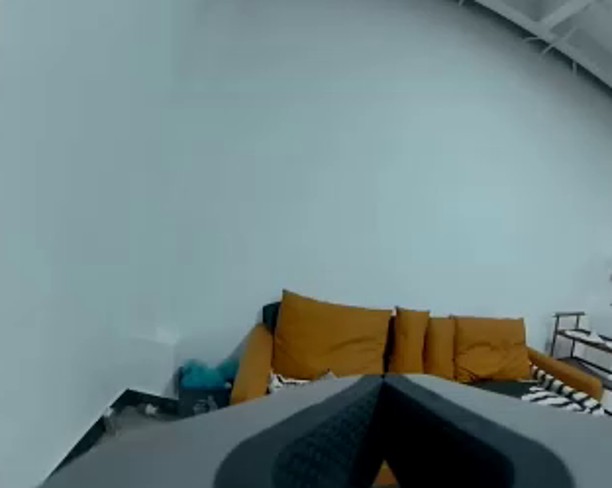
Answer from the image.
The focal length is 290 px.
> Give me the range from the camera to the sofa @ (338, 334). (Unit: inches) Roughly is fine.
51 inches
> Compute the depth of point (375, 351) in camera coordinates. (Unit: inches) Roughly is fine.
51 inches
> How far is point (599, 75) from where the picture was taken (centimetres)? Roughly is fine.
132 centimetres
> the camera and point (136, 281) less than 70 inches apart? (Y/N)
Y
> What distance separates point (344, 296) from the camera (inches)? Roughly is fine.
59 inches
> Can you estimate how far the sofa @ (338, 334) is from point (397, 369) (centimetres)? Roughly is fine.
35 centimetres
